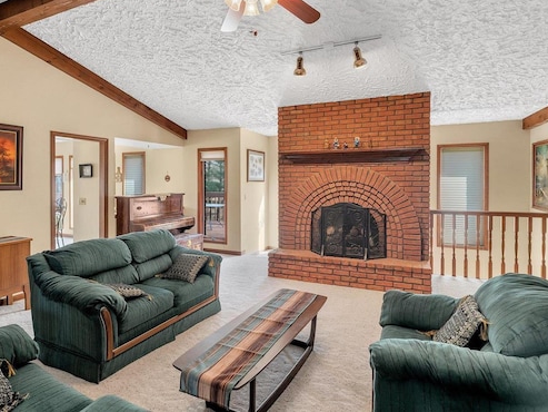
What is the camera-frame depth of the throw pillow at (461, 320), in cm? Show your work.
Edge pixels: (433, 335), (487, 335)
Actual size across the line of sight: about 29.9 cm
Apparent size = 487 - 433 = 54 px
Focal length: about 340 px
Depth = focal length * actual size / apparent size = 340 * 29.9 / 54 = 188.3 cm
